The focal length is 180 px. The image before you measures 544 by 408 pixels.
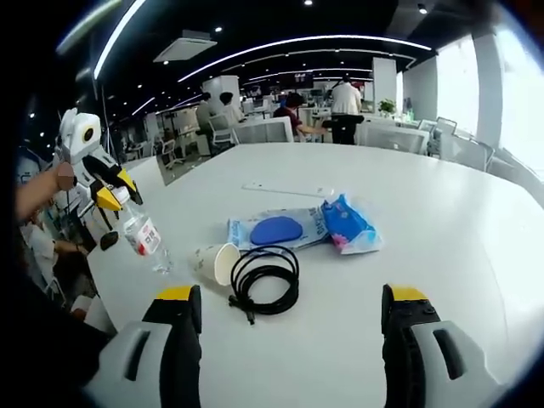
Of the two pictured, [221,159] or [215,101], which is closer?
[221,159]

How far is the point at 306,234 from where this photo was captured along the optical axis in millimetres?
384

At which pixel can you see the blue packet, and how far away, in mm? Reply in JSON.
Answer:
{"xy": [347, 226], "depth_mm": 332}

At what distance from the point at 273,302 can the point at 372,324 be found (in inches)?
6.47

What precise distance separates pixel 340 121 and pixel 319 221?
7.444ft

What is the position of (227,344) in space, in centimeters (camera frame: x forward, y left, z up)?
(20.3, 8.9, -20.6)

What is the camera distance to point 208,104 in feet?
9.986

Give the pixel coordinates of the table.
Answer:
[442,229]

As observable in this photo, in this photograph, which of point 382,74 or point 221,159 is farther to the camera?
point 382,74

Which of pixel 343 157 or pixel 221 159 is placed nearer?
pixel 343 157

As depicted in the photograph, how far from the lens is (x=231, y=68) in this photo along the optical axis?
171.08 inches

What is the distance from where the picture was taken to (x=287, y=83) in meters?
2.909

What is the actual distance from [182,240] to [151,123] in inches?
235.30

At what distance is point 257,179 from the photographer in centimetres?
67.0

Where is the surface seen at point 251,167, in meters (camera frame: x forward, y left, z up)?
(0.796, 0.162, 0.186)

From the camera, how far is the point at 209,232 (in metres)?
0.431

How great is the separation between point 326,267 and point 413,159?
854 mm

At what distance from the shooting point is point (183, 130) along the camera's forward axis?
14.777 feet

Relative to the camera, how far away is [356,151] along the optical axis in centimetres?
88.4
